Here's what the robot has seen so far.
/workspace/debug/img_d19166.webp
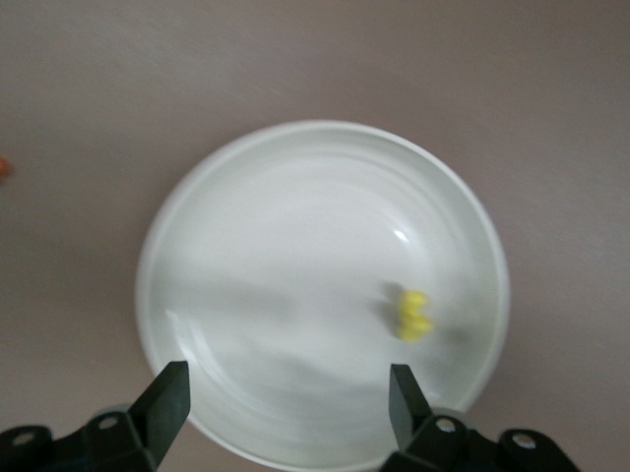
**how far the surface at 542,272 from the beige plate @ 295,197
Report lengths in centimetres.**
15.8 centimetres

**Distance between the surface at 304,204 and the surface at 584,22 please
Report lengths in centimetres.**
18.8 centimetres

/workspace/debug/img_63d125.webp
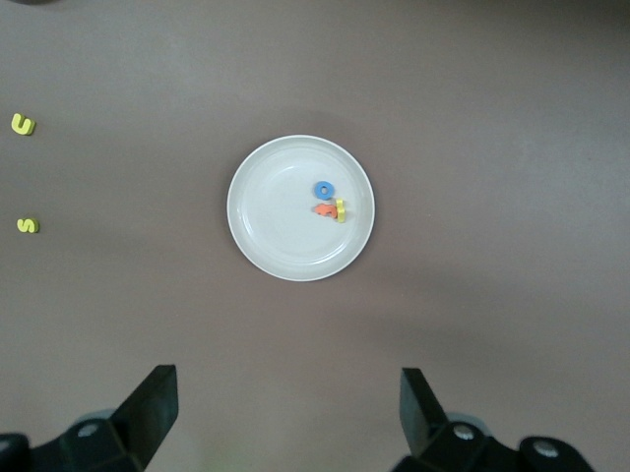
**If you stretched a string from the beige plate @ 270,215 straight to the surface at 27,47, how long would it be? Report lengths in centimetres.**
39.2 centimetres

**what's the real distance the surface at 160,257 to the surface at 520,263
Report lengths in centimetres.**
52.3 centimetres

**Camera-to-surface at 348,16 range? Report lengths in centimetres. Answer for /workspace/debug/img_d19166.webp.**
21.0 centimetres

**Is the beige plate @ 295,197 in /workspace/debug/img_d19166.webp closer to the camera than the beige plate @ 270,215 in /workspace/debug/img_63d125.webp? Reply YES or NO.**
YES

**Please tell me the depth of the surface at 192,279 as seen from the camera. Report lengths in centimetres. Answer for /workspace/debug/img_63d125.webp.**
56.1 centimetres

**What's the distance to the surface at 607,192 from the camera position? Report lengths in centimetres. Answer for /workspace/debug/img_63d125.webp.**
52.3 centimetres

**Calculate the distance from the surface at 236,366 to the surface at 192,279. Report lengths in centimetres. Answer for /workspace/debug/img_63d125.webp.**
15.2 centimetres

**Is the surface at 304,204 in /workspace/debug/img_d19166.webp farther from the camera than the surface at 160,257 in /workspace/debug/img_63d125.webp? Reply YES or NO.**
NO

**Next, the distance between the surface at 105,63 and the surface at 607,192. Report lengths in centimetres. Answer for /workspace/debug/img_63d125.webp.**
70.7 centimetres

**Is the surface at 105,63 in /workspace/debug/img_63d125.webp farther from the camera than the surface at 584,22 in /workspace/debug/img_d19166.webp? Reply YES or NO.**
YES

